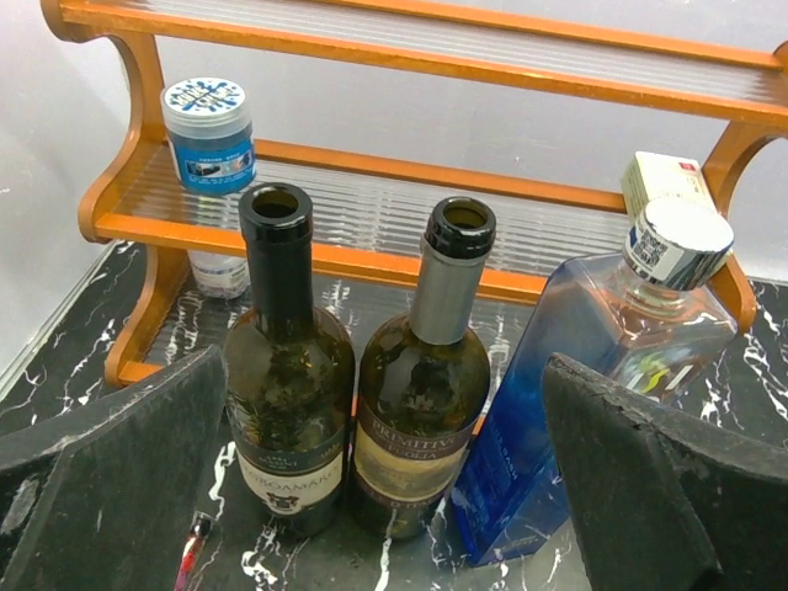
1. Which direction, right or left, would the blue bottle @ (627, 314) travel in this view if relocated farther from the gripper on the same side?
right
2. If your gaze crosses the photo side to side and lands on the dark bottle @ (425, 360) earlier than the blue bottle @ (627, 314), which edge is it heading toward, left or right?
right
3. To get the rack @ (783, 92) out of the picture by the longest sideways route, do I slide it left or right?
left
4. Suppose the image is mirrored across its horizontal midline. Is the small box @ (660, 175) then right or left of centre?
right
